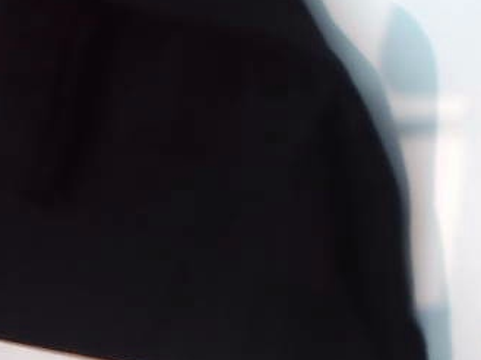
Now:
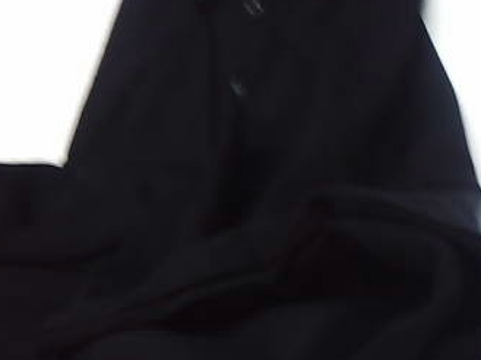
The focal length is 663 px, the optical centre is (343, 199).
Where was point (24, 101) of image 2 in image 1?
out of view
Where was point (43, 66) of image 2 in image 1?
out of view
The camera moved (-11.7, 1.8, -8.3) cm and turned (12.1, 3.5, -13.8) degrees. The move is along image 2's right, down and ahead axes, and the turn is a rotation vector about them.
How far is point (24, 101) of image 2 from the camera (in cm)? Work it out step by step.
In image 1: out of view, so can't triangulate
Depth by eye ≈ 54.8 cm
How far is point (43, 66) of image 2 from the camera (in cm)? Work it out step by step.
In image 1: out of view, so can't triangulate
Depth by eye ≈ 54.2 cm
